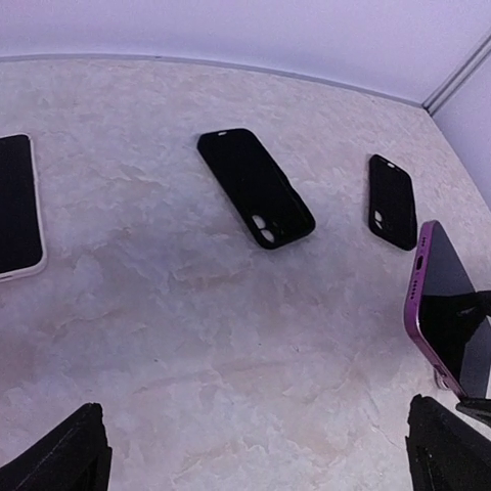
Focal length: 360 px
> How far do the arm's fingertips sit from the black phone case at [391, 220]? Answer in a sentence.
Measured at the fingertips, my distance to the black phone case at [391, 220] is 16.0 in.
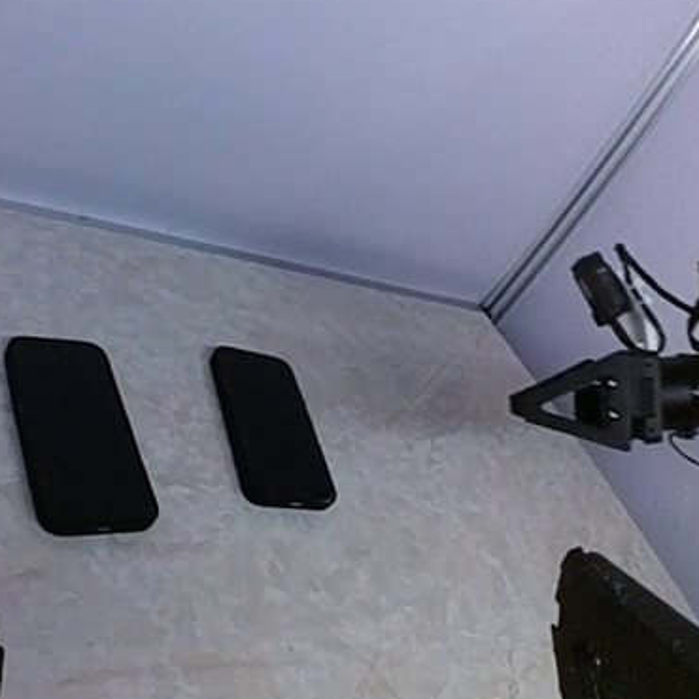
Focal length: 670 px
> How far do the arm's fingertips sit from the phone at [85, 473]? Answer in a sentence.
Measured at the fingertips, my distance to the phone at [85, 473] is 12.4 in.
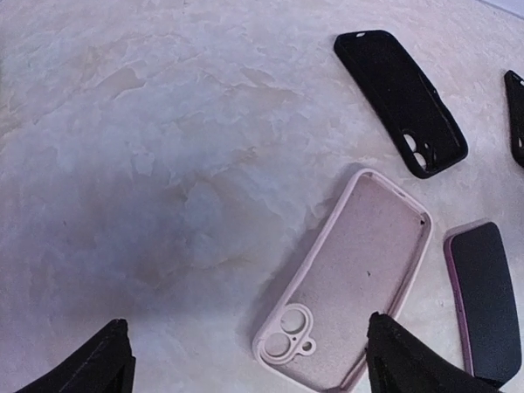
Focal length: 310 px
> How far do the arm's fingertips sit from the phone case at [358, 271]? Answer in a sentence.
Measured at the fingertips, my distance to the phone case at [358, 271] is 4.9 in.
